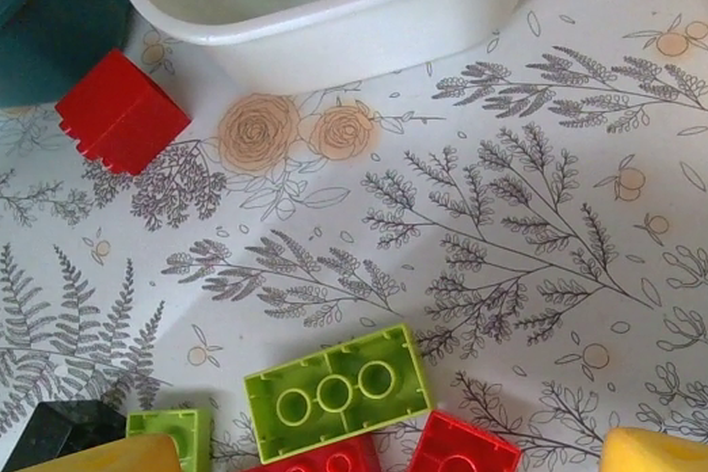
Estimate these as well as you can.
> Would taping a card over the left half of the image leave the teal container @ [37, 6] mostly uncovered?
No.
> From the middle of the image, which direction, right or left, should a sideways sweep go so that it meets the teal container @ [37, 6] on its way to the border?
Left.
